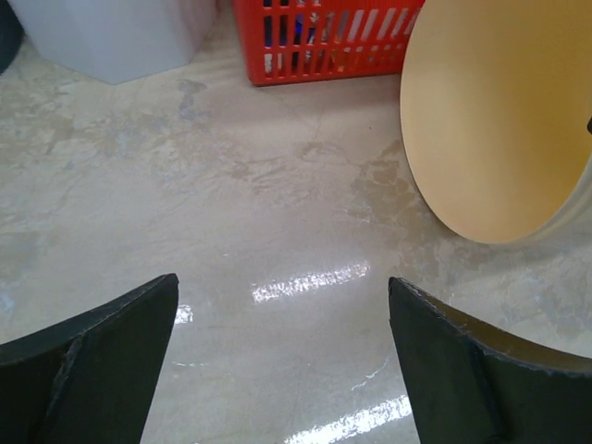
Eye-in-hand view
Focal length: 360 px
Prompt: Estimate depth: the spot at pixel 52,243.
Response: about 33.4 centimetres

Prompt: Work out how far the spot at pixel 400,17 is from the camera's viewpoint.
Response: about 36.0 centimetres

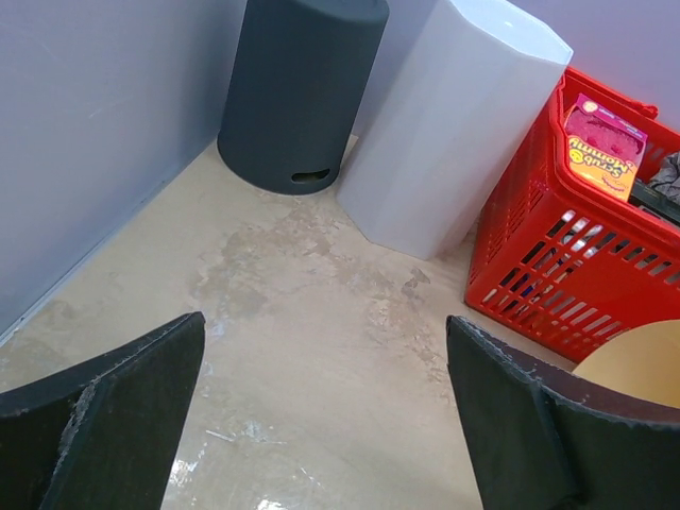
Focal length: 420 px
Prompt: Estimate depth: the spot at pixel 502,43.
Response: about 39.6 centimetres

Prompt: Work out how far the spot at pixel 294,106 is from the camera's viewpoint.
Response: about 49.4 centimetres

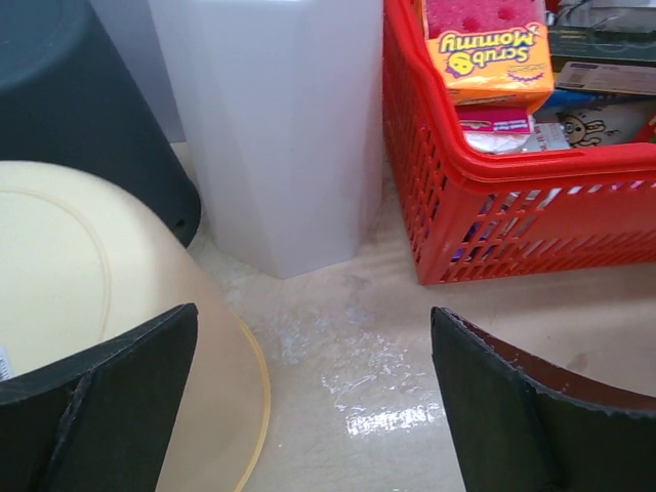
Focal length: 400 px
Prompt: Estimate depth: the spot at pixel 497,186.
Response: about 23.8 centimetres

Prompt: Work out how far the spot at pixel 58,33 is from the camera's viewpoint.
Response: about 26.6 centimetres

